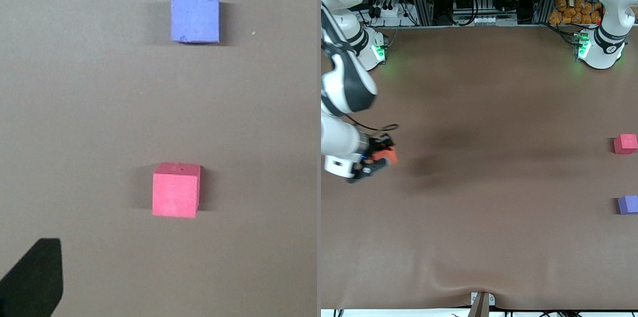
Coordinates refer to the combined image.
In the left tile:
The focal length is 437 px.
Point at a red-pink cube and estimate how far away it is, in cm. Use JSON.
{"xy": [178, 191], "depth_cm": 58.9}
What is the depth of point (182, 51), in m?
0.628
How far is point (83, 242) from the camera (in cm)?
66.0
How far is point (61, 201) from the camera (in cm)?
65.4
